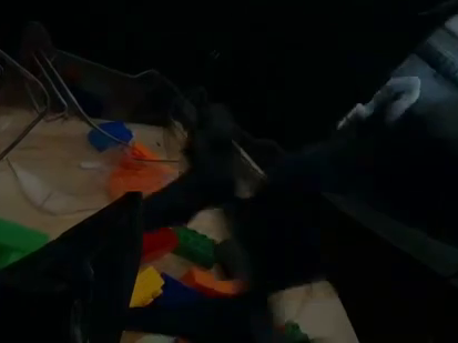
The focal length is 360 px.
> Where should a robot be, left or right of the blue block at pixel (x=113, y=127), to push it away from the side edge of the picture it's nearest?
left
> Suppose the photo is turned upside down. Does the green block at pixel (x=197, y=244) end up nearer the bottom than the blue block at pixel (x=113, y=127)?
no
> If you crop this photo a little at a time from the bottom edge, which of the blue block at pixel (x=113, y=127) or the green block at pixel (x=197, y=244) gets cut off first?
the green block
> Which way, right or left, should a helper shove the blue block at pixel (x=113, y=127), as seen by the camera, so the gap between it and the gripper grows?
left
